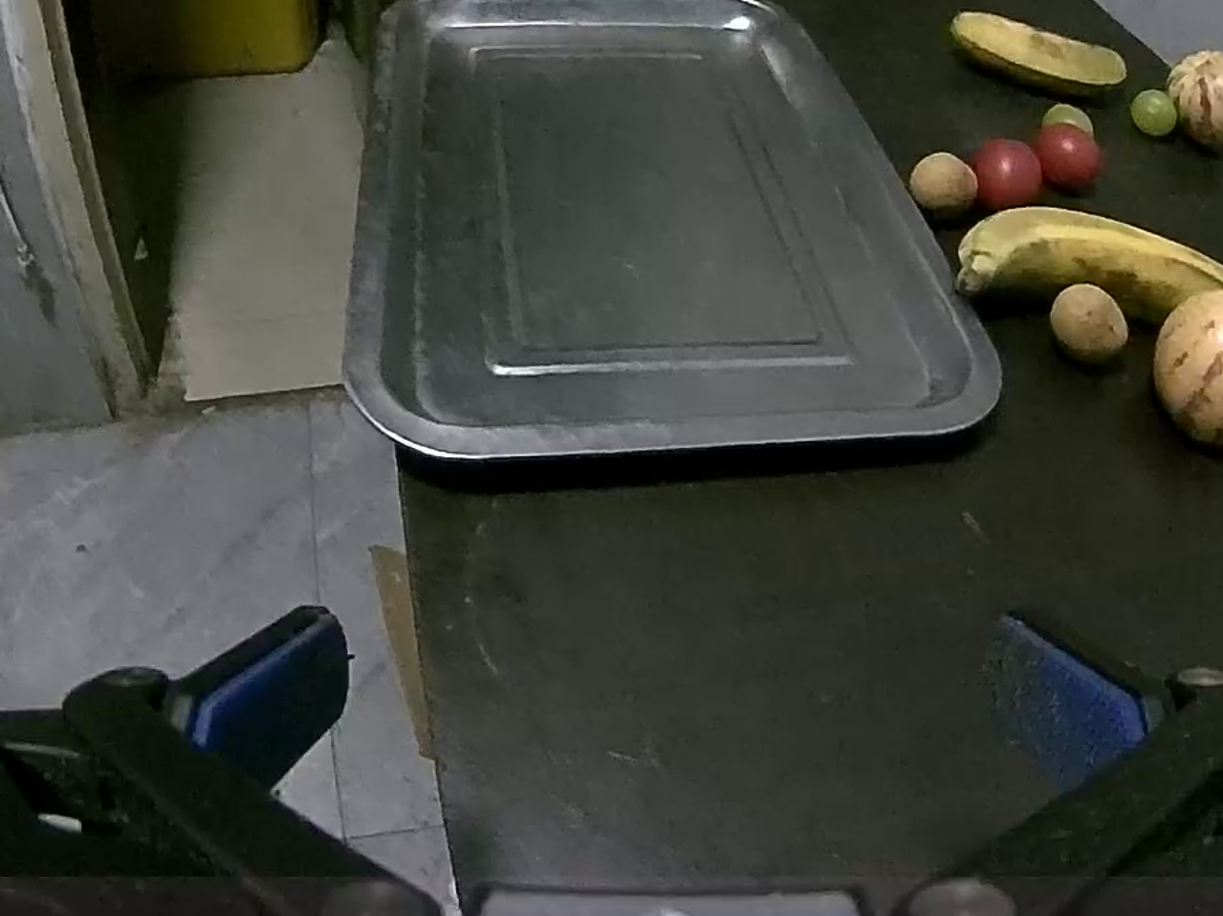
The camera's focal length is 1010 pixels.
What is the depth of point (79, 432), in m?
1.205
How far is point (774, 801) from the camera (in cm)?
22.6
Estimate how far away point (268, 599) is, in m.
1.083
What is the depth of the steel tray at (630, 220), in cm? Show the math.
Actual size ≈ 21.0 cm
Edge pixels: (356, 229), (911, 204)
Apparent size = √((911 - 356)² + (229 - 204)²) = 556 px
Depth = focal length × actual size / apparent size = 1010 × 21.0 / 556 = 38.1 cm
